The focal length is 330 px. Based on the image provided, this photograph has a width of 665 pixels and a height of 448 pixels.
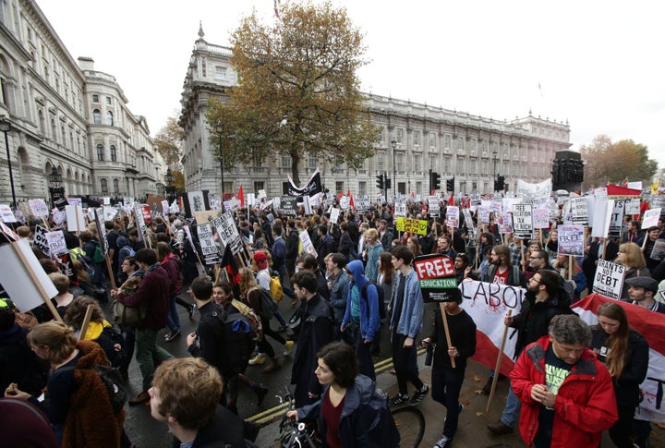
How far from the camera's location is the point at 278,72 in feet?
81.5

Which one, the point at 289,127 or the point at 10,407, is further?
the point at 289,127

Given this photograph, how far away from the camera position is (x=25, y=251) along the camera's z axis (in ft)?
10.6

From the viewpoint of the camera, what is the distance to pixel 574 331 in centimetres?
215

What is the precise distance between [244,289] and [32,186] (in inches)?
1419

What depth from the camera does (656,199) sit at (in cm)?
1048

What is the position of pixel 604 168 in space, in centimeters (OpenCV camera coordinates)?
(5958, -1214, 7138)

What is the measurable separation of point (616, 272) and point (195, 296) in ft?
16.0

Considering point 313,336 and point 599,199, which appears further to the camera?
point 599,199

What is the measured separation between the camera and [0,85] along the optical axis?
25.7 m

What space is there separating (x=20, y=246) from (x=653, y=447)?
6589 millimetres

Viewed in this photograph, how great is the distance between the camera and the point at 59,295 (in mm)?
4012

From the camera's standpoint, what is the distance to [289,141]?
996 inches

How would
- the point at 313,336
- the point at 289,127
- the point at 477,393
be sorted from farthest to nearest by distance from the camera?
the point at 289,127, the point at 477,393, the point at 313,336

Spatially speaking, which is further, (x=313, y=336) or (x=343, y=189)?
(x=343, y=189)

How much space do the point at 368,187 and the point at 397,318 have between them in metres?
44.9

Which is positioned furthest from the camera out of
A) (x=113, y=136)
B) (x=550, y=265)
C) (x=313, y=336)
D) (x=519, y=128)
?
(x=519, y=128)

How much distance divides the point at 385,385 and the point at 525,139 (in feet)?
276

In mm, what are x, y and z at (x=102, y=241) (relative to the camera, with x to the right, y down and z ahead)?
(-4862, 372, 6902)

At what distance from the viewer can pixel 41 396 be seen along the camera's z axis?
3080mm

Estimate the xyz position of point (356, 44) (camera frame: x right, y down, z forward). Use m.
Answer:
(1.88, -13.78, 25.06)

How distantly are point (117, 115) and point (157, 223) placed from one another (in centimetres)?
6577

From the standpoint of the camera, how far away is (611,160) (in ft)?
231
